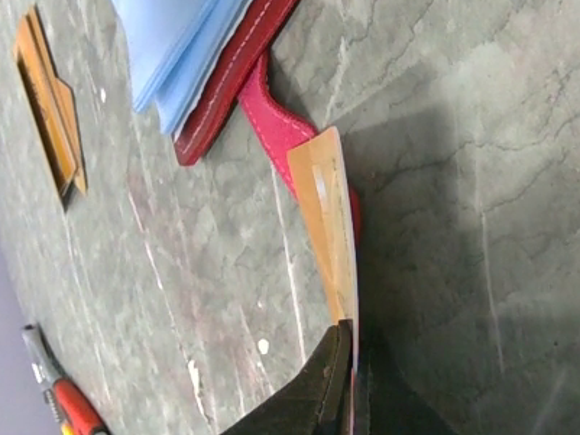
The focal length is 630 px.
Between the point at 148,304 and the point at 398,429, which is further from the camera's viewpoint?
the point at 148,304

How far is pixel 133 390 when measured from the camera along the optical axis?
0.384 metres

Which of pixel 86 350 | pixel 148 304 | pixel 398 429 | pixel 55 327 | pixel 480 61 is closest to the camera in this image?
pixel 398 429

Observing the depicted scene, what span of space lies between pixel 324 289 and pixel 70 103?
0.217 metres

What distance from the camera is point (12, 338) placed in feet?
2.455

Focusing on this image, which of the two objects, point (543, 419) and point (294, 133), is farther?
point (294, 133)

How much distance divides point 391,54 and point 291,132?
4.1cm

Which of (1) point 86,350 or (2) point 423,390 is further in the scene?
(1) point 86,350

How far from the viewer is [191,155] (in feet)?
0.679

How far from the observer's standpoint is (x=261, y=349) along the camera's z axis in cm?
21.1

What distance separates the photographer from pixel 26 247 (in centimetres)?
58.1

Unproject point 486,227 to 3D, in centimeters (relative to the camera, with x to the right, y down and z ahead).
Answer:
(3.6, 0.2, 11.2)

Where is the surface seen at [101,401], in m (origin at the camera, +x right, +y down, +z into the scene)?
(-0.136, 0.136, 0.477)

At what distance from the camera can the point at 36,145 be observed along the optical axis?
43.6 cm

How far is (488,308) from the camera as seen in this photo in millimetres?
116

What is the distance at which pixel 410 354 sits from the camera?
0.462 ft

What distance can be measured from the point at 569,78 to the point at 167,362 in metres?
0.257

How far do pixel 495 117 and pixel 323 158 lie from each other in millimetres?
42

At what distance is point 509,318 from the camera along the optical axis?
11.2 cm

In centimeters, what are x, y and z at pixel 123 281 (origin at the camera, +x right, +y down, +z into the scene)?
(-8.4, 3.3, 33.7)

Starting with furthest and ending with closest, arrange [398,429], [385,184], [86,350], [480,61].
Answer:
[86,350] > [385,184] > [480,61] > [398,429]

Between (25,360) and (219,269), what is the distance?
1.987 feet

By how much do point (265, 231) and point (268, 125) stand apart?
0.035 metres
